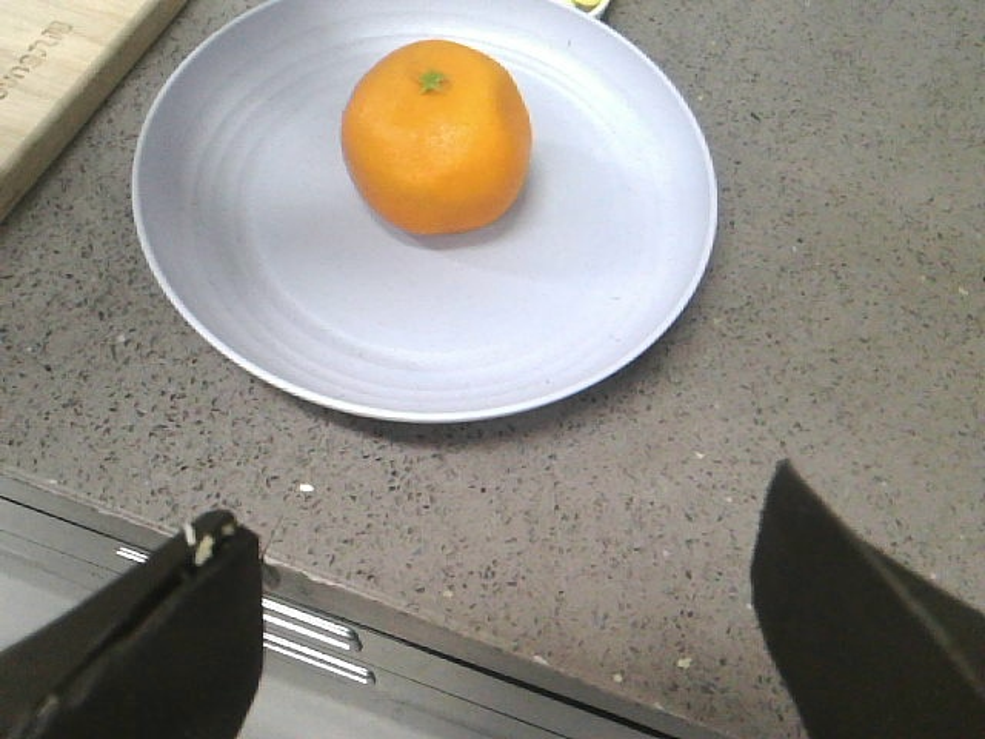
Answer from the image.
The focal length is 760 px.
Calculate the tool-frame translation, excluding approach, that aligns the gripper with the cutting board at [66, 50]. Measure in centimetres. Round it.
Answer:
left 19 cm, up 8 cm
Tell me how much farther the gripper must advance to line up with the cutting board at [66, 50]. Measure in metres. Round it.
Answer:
0.26 m
